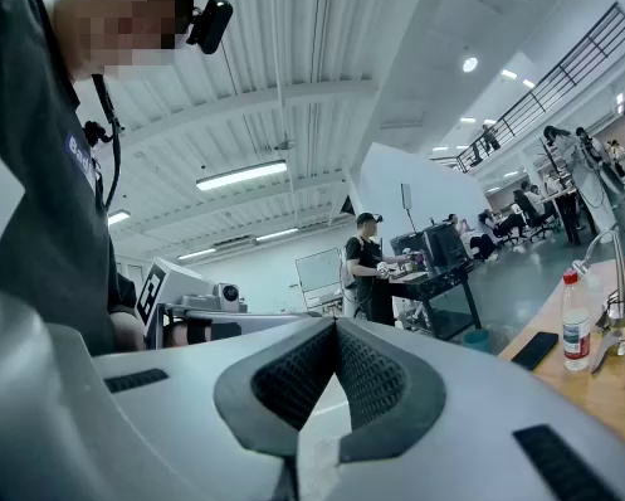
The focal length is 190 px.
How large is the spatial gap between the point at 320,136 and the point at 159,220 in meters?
3.544

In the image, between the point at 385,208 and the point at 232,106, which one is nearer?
the point at 232,106

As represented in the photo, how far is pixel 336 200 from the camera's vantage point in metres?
4.463

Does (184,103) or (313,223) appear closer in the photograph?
(184,103)

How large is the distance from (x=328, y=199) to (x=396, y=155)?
192.0 centimetres

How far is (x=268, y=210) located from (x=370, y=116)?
3.177 m

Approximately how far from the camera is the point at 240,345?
0.078 meters

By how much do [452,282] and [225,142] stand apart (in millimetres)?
2832

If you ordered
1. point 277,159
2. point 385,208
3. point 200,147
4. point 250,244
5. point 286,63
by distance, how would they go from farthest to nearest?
1. point 250,244
2. point 385,208
3. point 277,159
4. point 200,147
5. point 286,63

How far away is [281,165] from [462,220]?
3688 millimetres

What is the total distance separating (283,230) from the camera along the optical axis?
4.989 m

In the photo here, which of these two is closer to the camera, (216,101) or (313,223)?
(216,101)

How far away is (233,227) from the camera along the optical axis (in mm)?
4807

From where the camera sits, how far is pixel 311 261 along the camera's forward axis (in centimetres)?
506.5

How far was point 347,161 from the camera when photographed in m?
2.987

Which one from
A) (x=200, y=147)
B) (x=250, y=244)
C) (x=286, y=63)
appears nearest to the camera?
(x=286, y=63)

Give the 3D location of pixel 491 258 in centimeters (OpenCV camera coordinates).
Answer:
(340.3, 24.9, 275.4)

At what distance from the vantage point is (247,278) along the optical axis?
503.7 centimetres

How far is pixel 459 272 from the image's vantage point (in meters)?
1.327

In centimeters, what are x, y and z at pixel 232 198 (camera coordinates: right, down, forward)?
(-152.6, -95.0, 340.3)

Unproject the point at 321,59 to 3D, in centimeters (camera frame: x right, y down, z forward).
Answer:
(2.6, -172.3, 124.4)

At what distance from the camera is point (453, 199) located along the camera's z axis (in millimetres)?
3506

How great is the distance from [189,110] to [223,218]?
2.941 meters
